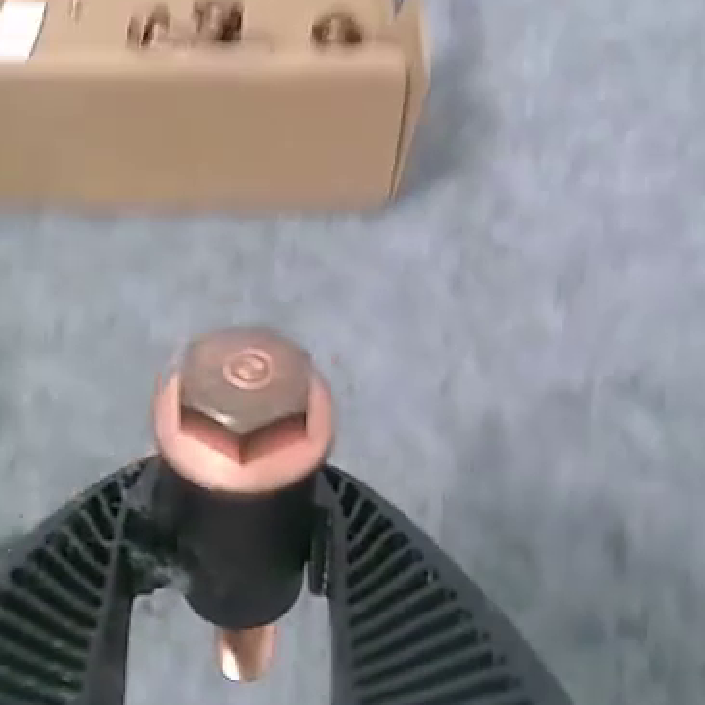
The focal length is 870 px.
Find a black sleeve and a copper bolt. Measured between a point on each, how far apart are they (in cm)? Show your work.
Black sleeve: pixel (235, 546), depth ≈ 10.9 cm
Copper bolt: pixel (241, 397), depth ≈ 9.5 cm
Gap in the image plane ≈ 2.0 cm
Depth gap = 10.9 - 9.5 = 1.4 cm
Distance = √(gap in the image plane² + depth gap²) = √(2.0² + 1.4²) = 2.4 cm
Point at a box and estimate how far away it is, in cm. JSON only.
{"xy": [118, 131], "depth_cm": 28.7}
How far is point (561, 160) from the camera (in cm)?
32.7
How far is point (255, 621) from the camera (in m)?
0.124
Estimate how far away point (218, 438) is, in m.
0.095
